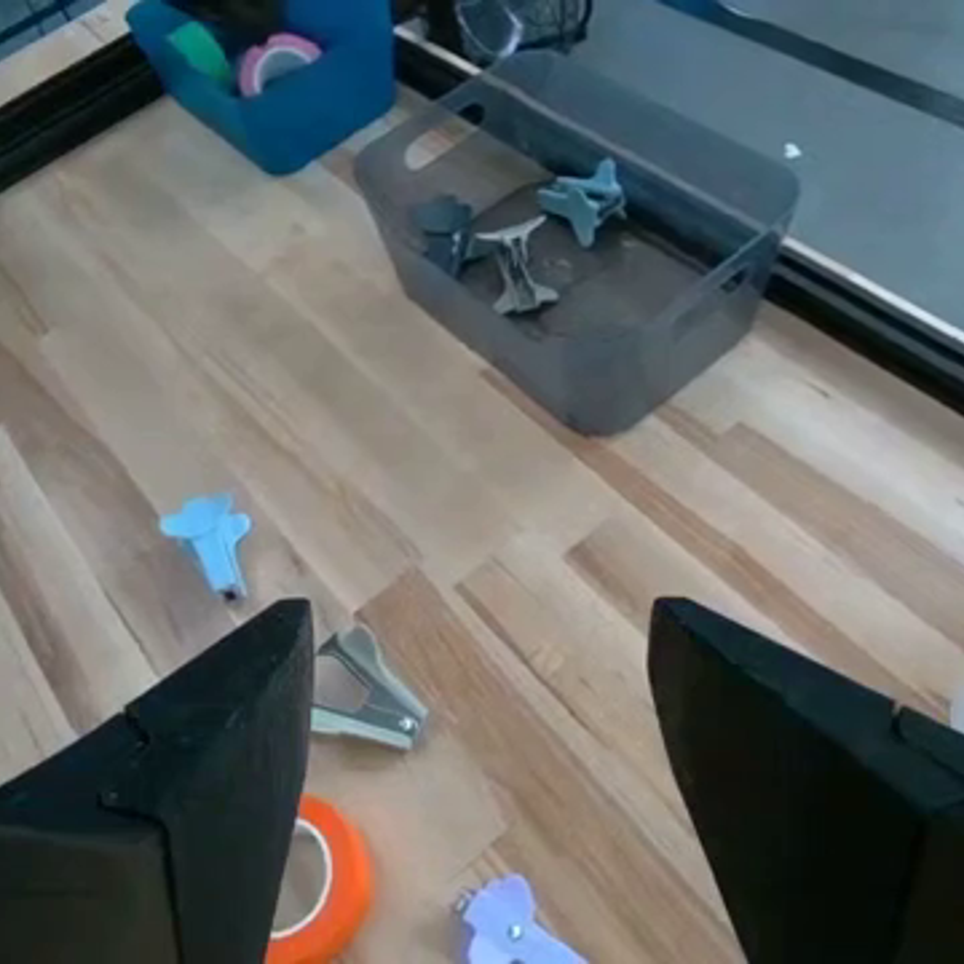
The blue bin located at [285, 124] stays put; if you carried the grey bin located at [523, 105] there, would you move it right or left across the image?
Left
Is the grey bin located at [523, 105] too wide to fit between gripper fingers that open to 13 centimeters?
Yes
